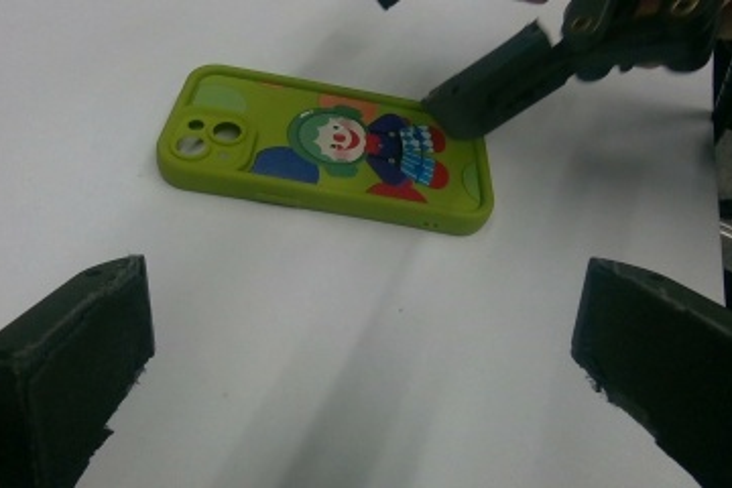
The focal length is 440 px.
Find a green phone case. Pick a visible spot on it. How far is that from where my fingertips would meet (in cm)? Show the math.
Where the fingertips would meet: at (361, 273), depth ≈ 11.4 cm
Green phone case: at (273, 139), depth ≈ 20.3 cm
Forward = object depth - fingertip depth = 20.3 - 11.4 = 8.9 cm
Right of the fingertips ≈ -3.3 cm
Down from the fingertips ≈ -5.6 cm
Straight-line distance = sqrt(forward^2 + right^2 + down^2) = sqrt(8.9^2 + (-3.3)^2 + (-5.6)^2) = 11.0 cm
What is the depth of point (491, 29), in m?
0.31
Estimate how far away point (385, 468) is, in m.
0.14
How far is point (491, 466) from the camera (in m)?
0.15
